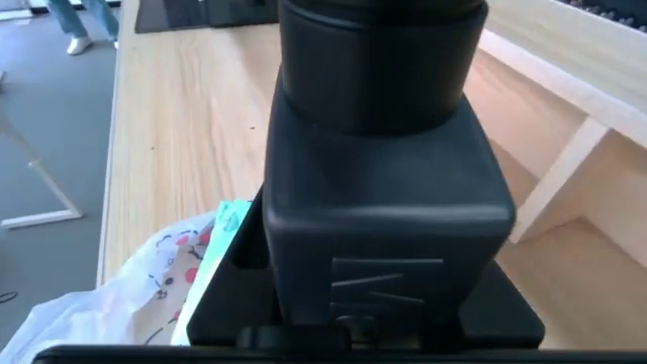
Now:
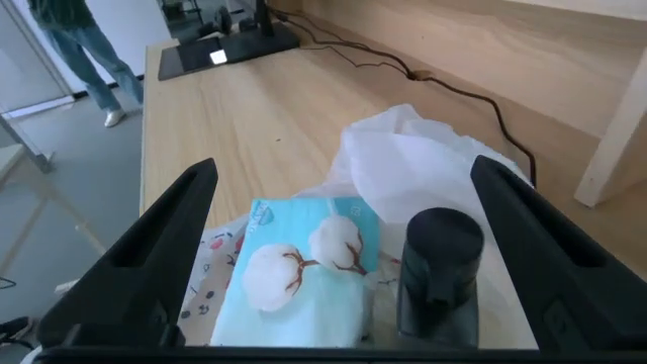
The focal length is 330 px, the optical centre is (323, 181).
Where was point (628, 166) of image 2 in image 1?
[548, 218]
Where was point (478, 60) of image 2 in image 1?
hidden
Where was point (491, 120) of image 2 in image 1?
hidden
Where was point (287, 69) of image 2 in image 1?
[272, 45]
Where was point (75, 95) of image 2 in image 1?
[33, 10]
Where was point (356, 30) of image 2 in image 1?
hidden
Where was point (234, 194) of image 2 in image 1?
[202, 179]
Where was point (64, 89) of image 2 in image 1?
[21, 2]
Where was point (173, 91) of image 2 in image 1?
[150, 48]
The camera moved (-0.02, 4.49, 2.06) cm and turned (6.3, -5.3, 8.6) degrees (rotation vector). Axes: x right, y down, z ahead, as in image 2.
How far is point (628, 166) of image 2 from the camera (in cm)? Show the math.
Match in image 1: (548, 218)
Lens distortion: small
Without the rotation = (548, 218) rotated by (-6.3, 5.3, -8.6) degrees = (606, 220)
Disparity in y = 220 - 166 = 54 px
Pixels from centre = 220 - 181 = 39 px
Depth = (focal length * move down - pixels from centre * move ahead) / disparity = (330 * 4.49 - 39 * 2.06) / 54 = (1481.7 - 80.34) / 54 = 1401.36 / 54 = 26.0 cm
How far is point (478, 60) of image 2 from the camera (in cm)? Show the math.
Match in image 1: hidden, so can't triangulate
Depth ≈ 46.8 cm
